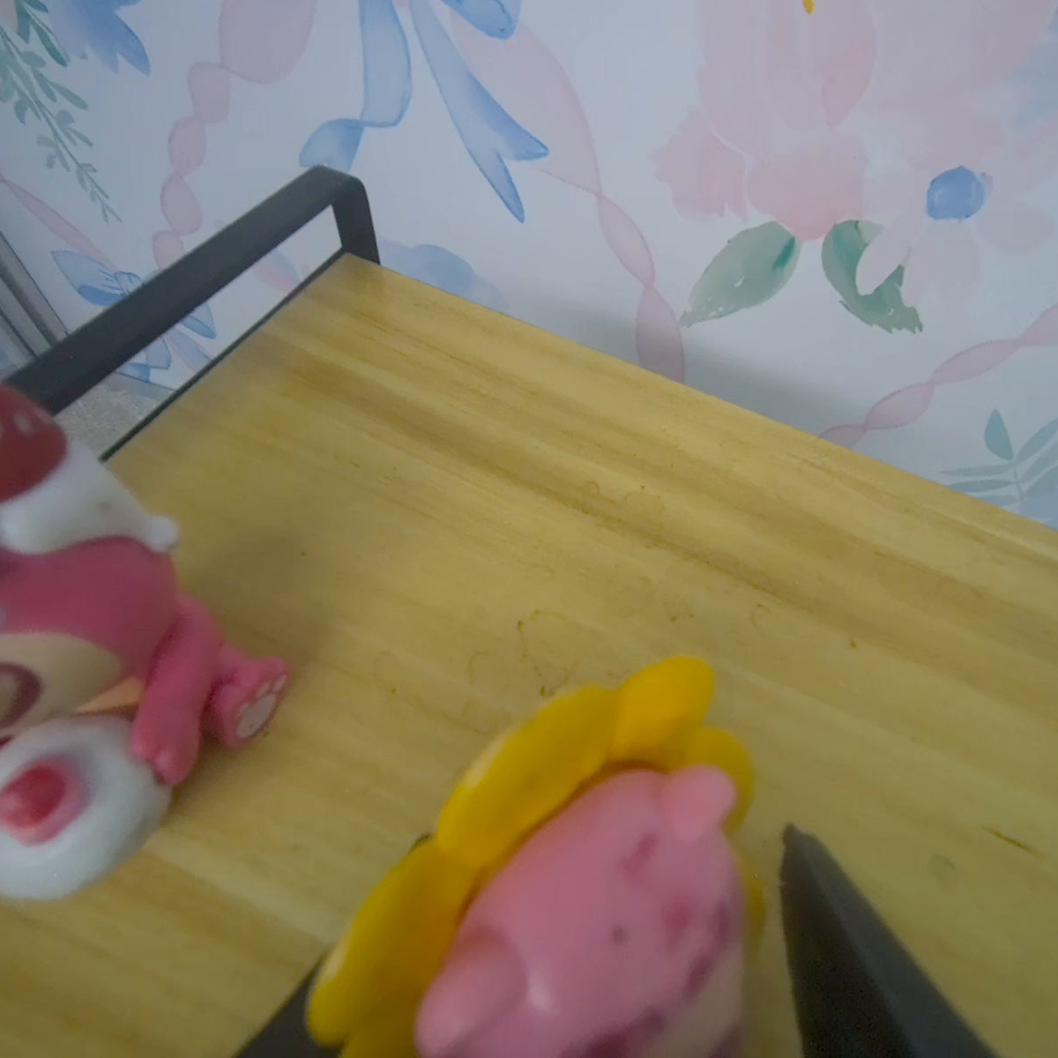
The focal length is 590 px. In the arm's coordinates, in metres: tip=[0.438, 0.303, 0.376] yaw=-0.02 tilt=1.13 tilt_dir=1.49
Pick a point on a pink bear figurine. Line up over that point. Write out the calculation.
Pink bear figurine: at (4, 614)
Spot straight below the gripper: (608, 867)
Offset right in the image ≈ -0.075 m
Offset up in the image ≈ 0.016 m
Image right, in the arm's axes = (cos(yaw), sin(yaw)) = (cos(-0.02), sin(-0.02)) = (1.000, -0.020)
Image up, in the arm's axes = (-sin(yaw), cos(yaw)) = (0.020, 1.000)
Move = offset right * image right + offset up * image up = -0.075 * (1.000, -0.020) + 0.016 * (0.020, 1.000) = (-0.075, 0.018) m
Target = tip + move = (0.438, 0.303) + (-0.075, 0.018) = (0.363, 0.321) m
Length of the move = sqrt((-0.075)^2 + 0.018^2) = 0.077 m
Lined up before moving (within 0.02 m)? 0.077 >= 0.02, so no
